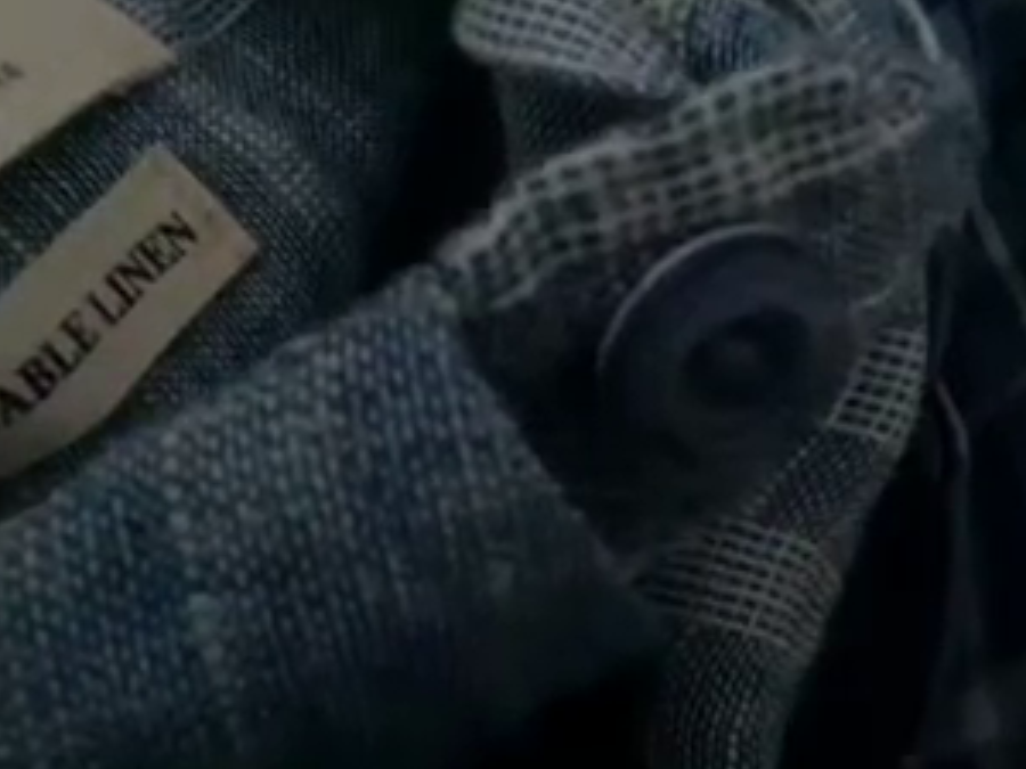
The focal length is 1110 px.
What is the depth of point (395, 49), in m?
0.139
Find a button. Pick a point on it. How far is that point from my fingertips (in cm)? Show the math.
Where the fingertips would meet: pixel (655, 701), depth ~ 11.0 cm
Button: pixel (730, 340), depth ~ 7.1 cm
Forward = object depth - fingertip depth = 7.1 - 11.0 = -3.9 cm
Right of the fingertips ~ 0.1 cm
Down from the fingertips ~ -3.0 cm
Distance = sqrt(forward**2 + right**2 + down**2) = sqrt((-3.9)**2 + 0.1**2 + (-3.0)**2) = 4.9 cm
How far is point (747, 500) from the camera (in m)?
0.079
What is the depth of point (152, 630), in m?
0.067
